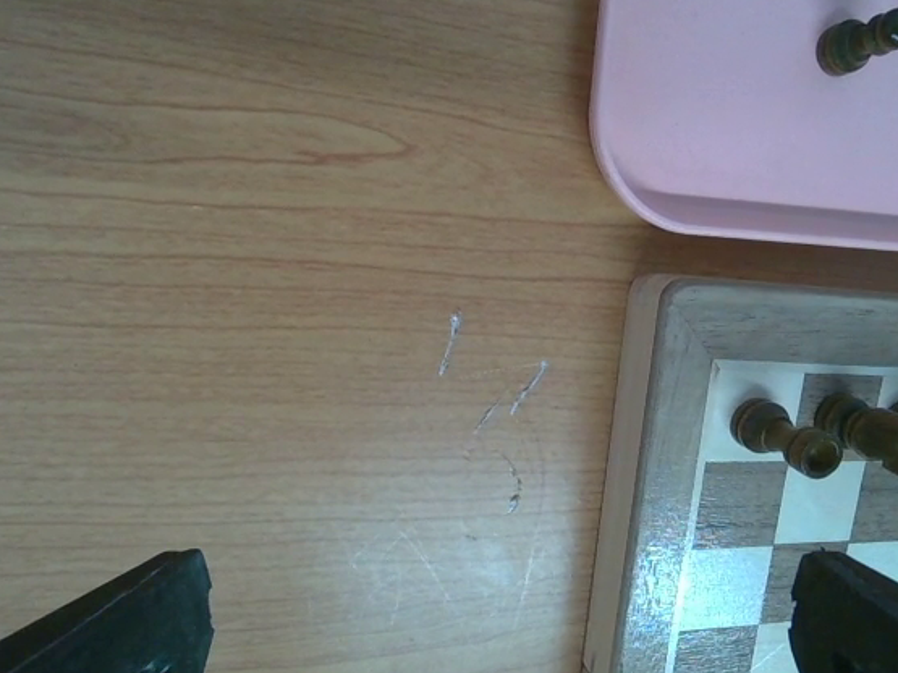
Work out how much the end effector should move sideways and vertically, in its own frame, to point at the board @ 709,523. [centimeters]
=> 7 cm right, then 6 cm down
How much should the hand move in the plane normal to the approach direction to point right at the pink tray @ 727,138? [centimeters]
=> 7 cm right, then 5 cm up
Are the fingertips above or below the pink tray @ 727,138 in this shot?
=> below
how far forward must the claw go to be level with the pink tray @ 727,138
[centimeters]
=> around 14 cm
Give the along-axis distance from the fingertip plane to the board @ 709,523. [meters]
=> around 0.09 m
